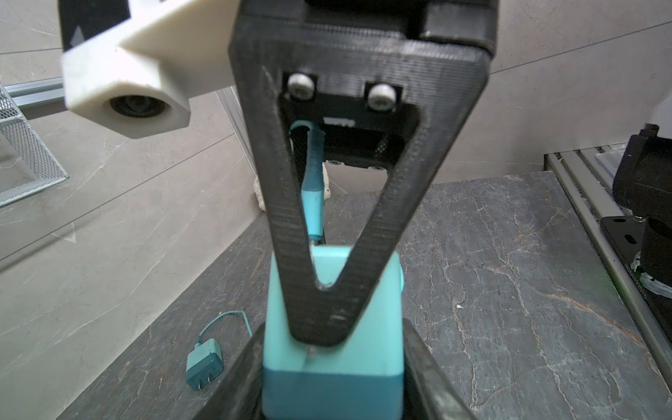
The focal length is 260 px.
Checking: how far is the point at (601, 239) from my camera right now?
0.325 m or so.

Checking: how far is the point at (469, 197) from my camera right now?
0.496 m or so.

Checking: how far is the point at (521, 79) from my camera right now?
0.468 m or so.

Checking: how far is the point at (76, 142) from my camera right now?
0.458 m or so.

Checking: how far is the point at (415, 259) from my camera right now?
0.415 m or so.

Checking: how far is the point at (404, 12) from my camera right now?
0.059 m or so.

